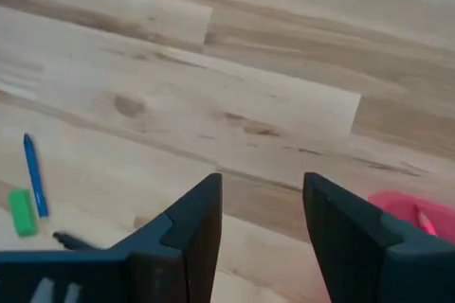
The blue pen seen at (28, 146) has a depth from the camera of 32.1 cm.
